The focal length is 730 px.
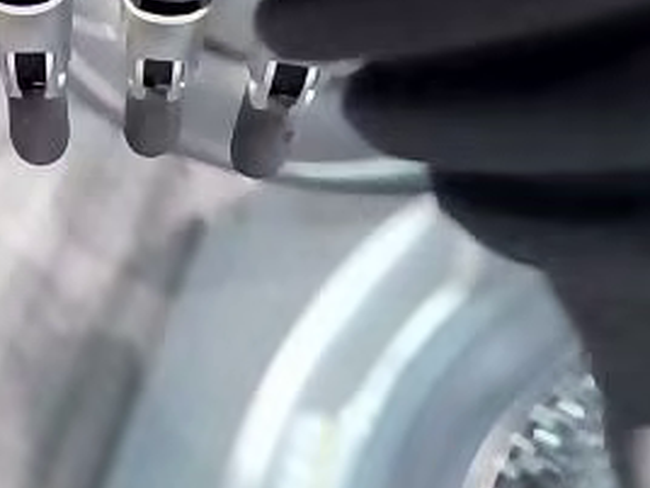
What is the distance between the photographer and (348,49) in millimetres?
79

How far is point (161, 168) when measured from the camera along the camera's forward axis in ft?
2.29

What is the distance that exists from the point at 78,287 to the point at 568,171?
61.6cm

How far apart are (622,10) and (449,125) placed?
1.9 centimetres

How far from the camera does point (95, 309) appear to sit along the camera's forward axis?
2.118ft

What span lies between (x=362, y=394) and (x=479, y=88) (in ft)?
1.12

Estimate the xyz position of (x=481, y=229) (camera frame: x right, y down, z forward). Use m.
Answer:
(0.017, -0.002, 0.086)

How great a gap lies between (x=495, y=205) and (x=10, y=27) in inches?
4.55

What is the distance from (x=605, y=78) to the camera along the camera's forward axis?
6.5cm

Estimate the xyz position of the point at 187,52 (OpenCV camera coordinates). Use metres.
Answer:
(-0.030, -0.042, 0.157)

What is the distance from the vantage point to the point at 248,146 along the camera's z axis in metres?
0.17

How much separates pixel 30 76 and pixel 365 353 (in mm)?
279

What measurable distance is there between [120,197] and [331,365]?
33.8 centimetres

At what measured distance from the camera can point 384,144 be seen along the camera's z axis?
0.287ft

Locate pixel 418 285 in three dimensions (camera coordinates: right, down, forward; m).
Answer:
(0.047, 0.022, 0.410)

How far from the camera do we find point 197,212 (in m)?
0.63

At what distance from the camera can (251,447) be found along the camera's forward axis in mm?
426

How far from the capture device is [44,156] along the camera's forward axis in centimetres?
19.3
